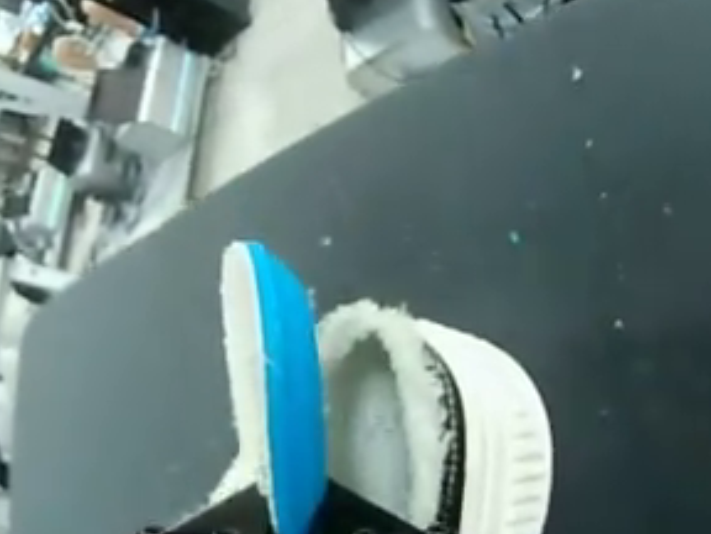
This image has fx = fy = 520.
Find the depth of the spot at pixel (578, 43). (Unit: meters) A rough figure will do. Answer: approximately 0.17 m
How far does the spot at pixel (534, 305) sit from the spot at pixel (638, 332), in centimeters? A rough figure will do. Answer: approximately 4 cm
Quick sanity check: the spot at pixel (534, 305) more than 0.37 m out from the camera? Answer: nope
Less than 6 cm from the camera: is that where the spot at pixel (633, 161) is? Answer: nope
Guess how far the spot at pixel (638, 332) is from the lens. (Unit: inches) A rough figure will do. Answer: approximately 5 in
